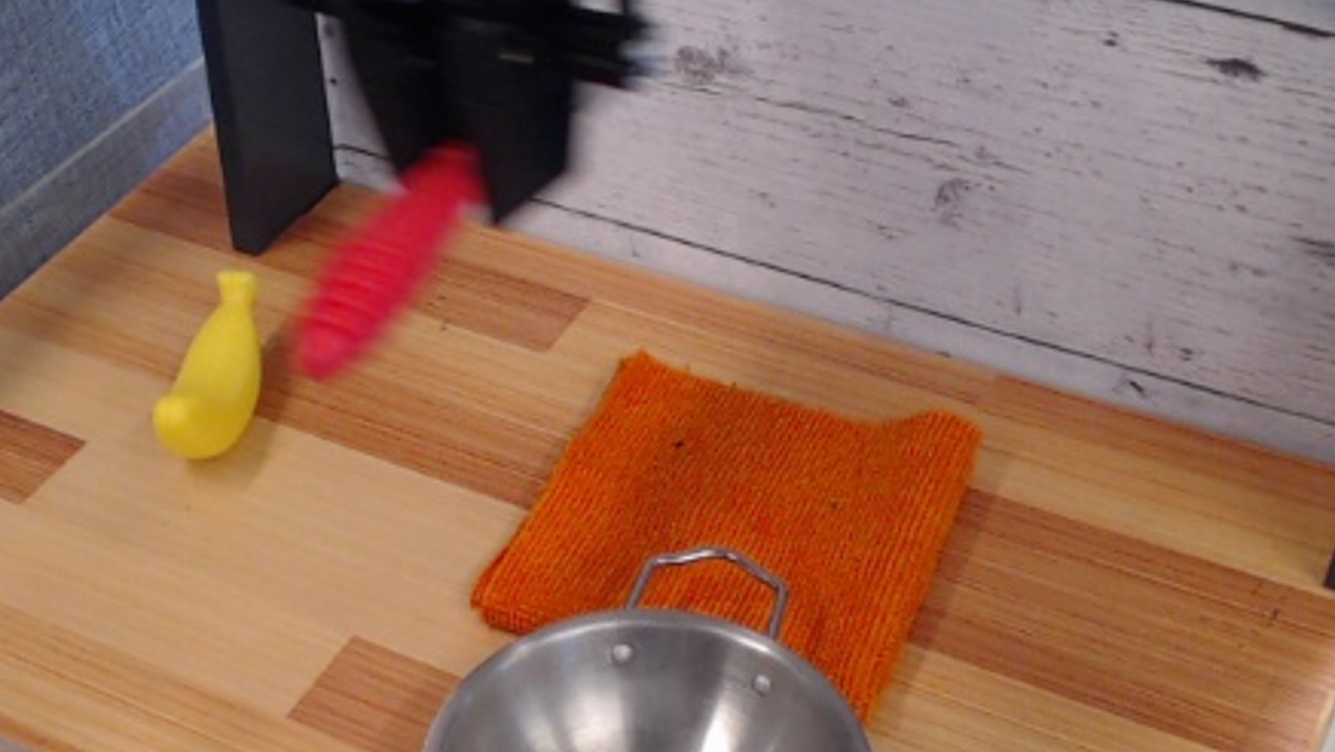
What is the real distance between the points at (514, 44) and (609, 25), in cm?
2.2
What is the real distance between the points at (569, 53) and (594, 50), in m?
0.007
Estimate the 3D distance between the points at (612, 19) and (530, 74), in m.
0.027
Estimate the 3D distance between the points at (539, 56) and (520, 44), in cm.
0.5
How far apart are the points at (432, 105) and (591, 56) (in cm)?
5.9
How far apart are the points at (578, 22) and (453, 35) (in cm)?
2.6
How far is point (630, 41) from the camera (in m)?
0.369
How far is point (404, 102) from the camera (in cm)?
41.2
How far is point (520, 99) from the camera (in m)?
0.387
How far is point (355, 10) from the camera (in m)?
0.394
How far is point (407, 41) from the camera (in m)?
0.407
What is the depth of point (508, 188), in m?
0.403
